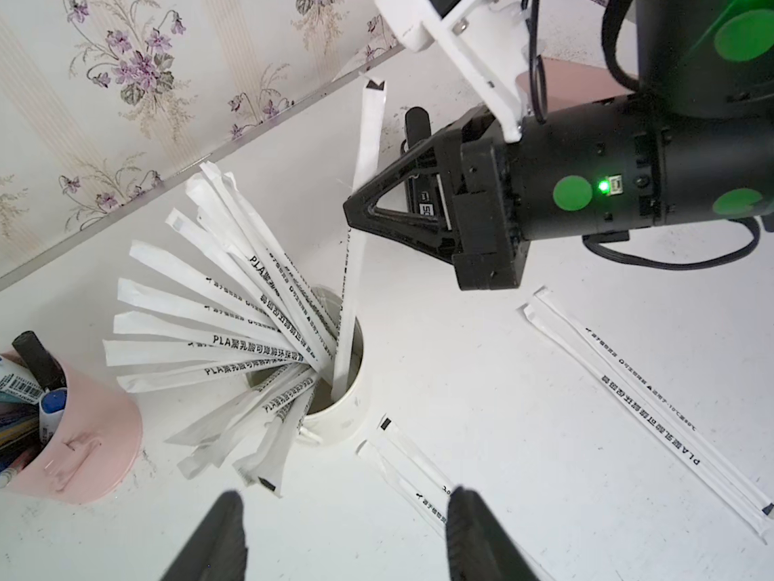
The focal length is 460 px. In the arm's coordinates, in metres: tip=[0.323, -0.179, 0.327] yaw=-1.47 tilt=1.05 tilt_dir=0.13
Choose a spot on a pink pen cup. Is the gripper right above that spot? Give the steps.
Pink pen cup: pixel (81, 465)
Where the gripper would land: (380, 557)
Error right in the image ≈ -0.223 m
Error up in the image ≈ 0.055 m
Image right, in the arm's axes = (cos(yaw), sin(yaw)) = (cos(-1.47), sin(-1.47)) = (0.101, -0.995)
Image up, in the arm's axes = (-sin(yaw), cos(yaw)) = (0.995, 0.101)
Move = error right × image right + error up × image up = -0.223 × (0.101, -0.995) + 0.055 × (0.995, 0.101) = (0.032, 0.227) m
New position = tip + move = (0.323, -0.179) + (0.032, 0.227) = (0.355, 0.048) m
Length of the move = √(0.032² + 0.227²) = 0.229 m
Lined up (within 0.02 m)? 0.229 ≥ 0.02, so no
